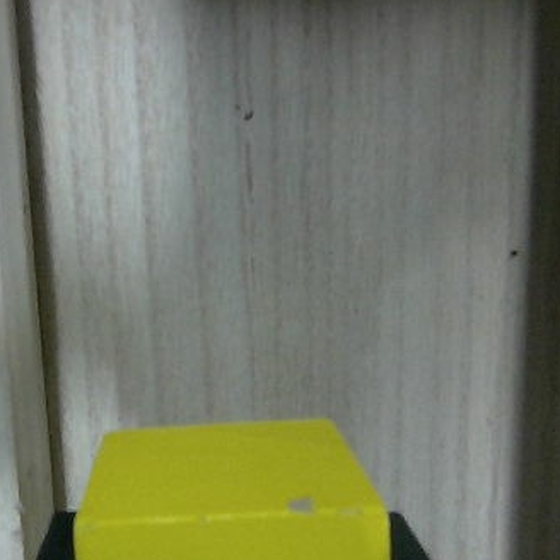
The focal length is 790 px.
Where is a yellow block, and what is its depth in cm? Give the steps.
Position in the image: (233, 542)
Opposite edges: (75, 548), (388, 548)
Span in pixels = 388 − 75 = 313 px
Physical span ≈ 5.0 cm
Distance from the camera = focal length × physical span ÷ span in pixels = 790 × 5.0 ÷ 313 = 12.6 cm
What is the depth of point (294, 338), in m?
0.208
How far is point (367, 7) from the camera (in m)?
0.194
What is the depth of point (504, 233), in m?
0.204
